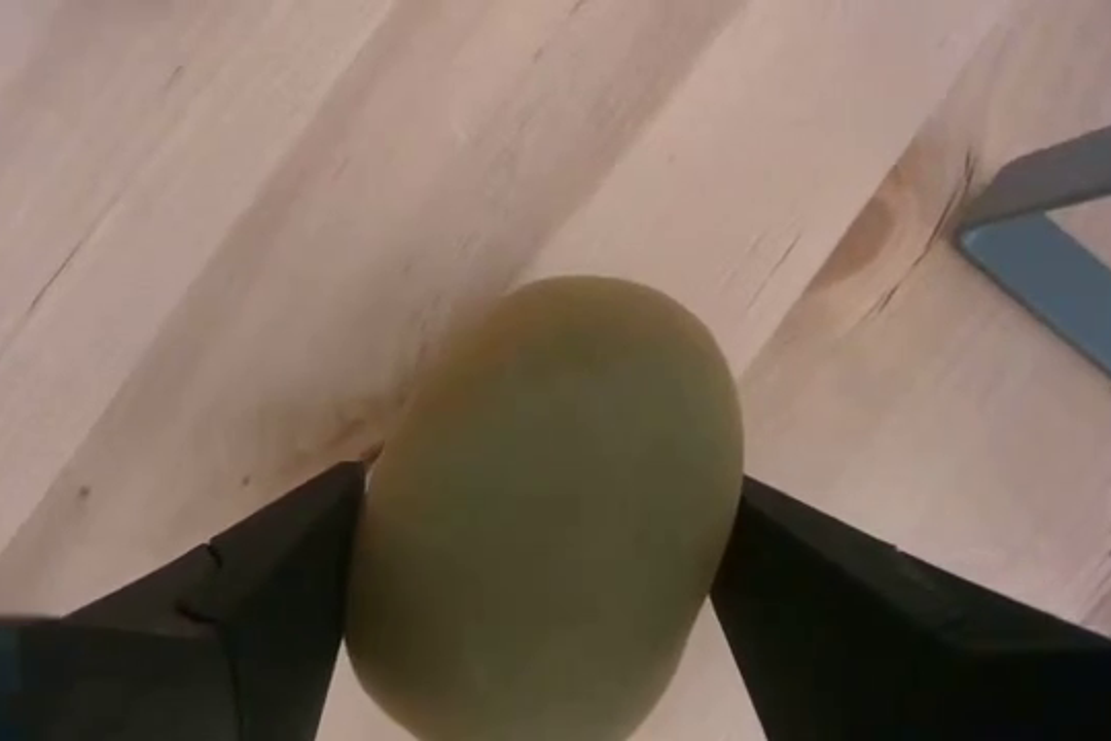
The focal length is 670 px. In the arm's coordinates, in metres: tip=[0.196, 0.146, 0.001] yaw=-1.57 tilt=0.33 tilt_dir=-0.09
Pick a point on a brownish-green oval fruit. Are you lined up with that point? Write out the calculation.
Brownish-green oval fruit: pixel (544, 495)
Spot straight below the gripper: (542, 488)
Error right in the image ≈ -0.004 m
Error up in the image ≈ 0.005 m
Image right, in the arm's axes = (cos(yaw), sin(yaw)) = (cos(-1.57), sin(-1.57)) = (0.001, -1.000)
Image up, in the arm's axes = (-sin(yaw), cos(yaw)) = (1.000, 0.001)
Move = error right * image right + error up * image up = -0.004 * (0.001, -1.000) + 0.005 * (1.000, 0.001) = (0.005, 0.004) m
Target = tip + move = (0.196, 0.146) + (0.005, 0.004) = (0.201, 0.150) m
Length of the move = sqrt(0.005^2 + 0.004^2) = 0.006 m
Lined up (within 0.02 m)? 0.006 < 0.02, so yes
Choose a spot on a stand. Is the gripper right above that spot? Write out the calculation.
Stand: pixel (1060, 235)
Spot straight below the gripper: (542, 488)
Error right in the image ≈ 0.099 m
Error up in the image ≈ 0.045 m
Image right, in the arm's axes = (cos(yaw), sin(yaw)) = (cos(-1.57), sin(-1.57)) = (0.001, -1.000)
Image up, in the arm's axes = (-sin(yaw), cos(yaw)) = (1.000, 0.001)
Move = error right * image right + error up * image up = 0.099 * (0.001, -1.000) + 0.045 * (1.000, 0.001) = (0.045, -0.099) m
Target = tip + move = (0.196, 0.146) + (0.045, -0.099) = (0.241, 0.047) m
Length of the move = sqrt(0.045^2 + (-0.099)^2) = 0.109 m
Lined up (within 0.02 m)? 0.109 >= 0.02, so no
